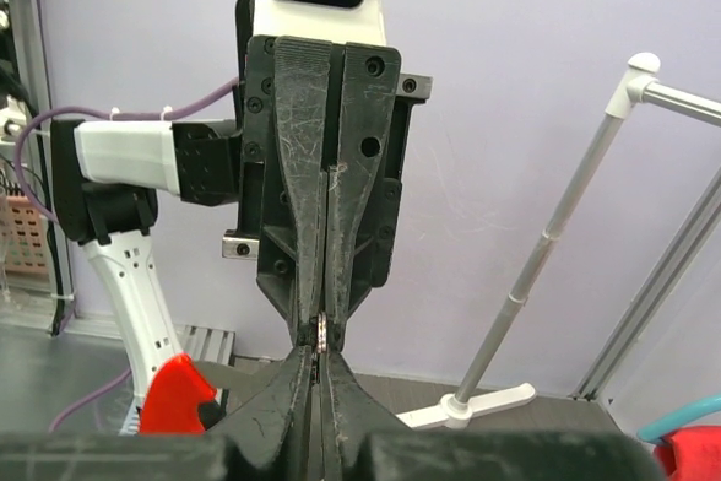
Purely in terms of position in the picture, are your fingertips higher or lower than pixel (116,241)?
lower
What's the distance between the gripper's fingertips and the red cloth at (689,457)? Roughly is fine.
327 millimeters
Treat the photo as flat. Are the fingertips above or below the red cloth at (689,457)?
above
